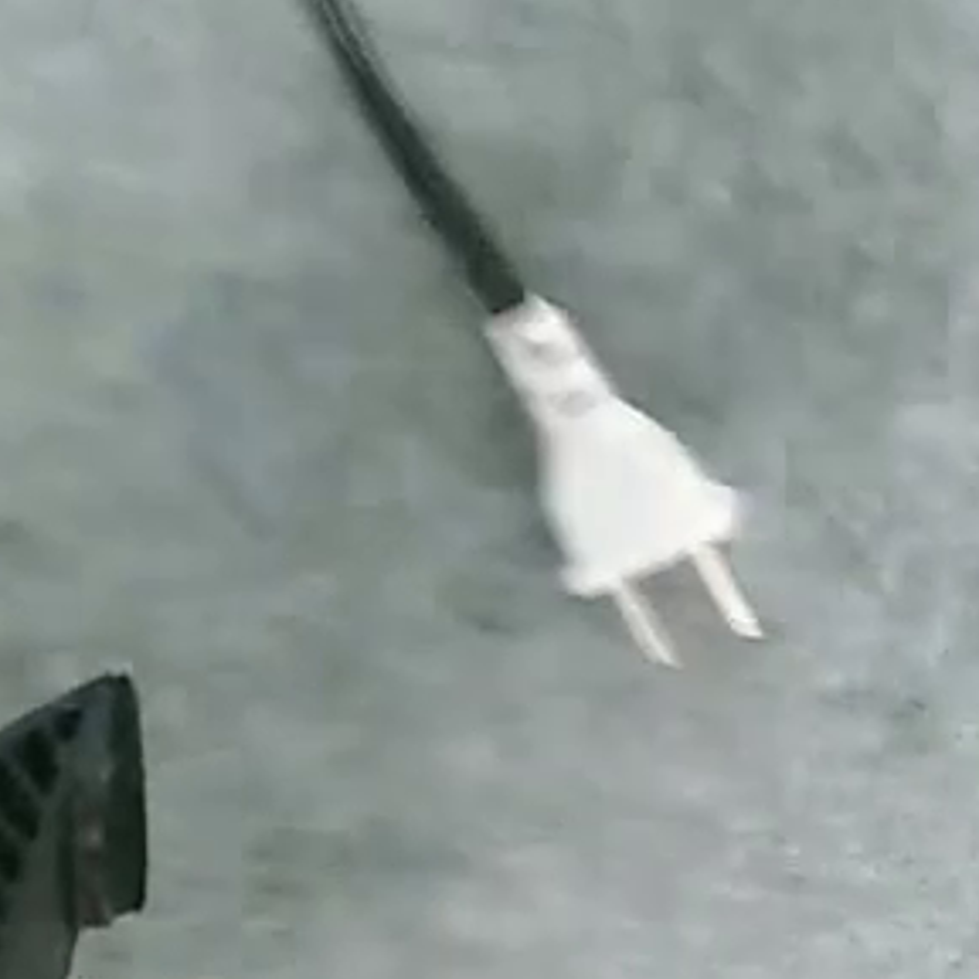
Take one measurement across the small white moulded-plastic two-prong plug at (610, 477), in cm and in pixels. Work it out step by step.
True size ≈ 2.1 cm
Opposite edges: (541, 499), (687, 454)
Apparent size = √((687 − 541)² + (499 − 454)²) = 153 px
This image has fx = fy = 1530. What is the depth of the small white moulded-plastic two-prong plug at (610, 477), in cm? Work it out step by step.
Depth = focal length × true size / apparent size = 1530 × 2.1 / 153 = 21.0 cm
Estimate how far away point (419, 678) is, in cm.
21.7
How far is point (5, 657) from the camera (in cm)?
20.2
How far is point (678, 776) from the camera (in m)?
0.230
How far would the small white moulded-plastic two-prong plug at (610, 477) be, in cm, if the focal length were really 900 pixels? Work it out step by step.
Depth = focal length × true size / apparent size = 900 × 2.1 / 153 = 12.4 cm
